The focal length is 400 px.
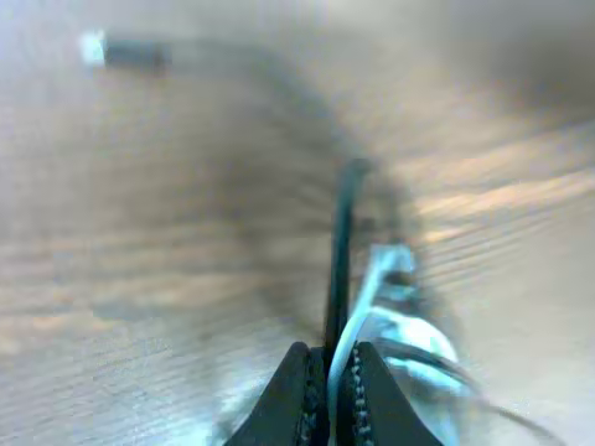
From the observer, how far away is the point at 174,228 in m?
0.22

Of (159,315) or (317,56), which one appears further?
(317,56)

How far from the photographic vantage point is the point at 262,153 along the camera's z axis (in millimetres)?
233

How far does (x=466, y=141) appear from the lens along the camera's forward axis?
0.25 metres

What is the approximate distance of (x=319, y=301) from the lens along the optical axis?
0.22 meters

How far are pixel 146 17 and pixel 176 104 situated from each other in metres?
0.06

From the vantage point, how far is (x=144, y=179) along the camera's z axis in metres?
0.22

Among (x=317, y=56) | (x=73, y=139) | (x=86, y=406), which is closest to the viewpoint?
(x=86, y=406)

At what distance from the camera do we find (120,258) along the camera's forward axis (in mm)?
214

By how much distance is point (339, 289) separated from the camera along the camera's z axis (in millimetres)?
221

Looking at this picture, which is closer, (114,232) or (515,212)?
(114,232)

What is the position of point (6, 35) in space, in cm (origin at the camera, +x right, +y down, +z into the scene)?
(-15.7, -10.2, 23.2)

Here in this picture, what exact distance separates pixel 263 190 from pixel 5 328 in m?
0.14

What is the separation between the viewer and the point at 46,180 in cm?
21.8

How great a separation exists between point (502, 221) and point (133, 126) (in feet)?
0.73

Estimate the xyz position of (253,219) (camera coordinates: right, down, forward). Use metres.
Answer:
(-0.024, -0.002, 0.224)

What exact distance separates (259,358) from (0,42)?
0.22 meters
